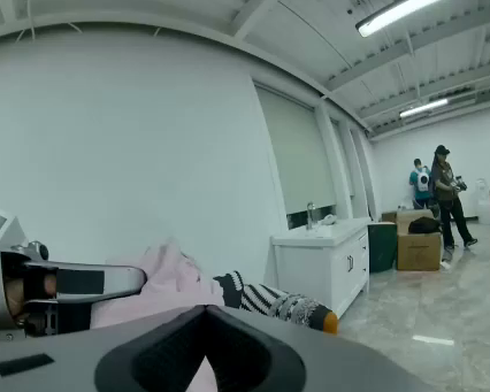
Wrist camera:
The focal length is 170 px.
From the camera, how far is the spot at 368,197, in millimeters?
around 3342 millimeters
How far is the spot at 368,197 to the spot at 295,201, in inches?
around 96.4 inches
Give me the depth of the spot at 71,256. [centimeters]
around 58.8 centimeters
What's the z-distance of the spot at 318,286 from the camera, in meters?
around 1.076 meters
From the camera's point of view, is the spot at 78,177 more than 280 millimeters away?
yes
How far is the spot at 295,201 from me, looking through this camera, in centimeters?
around 192.7 centimeters
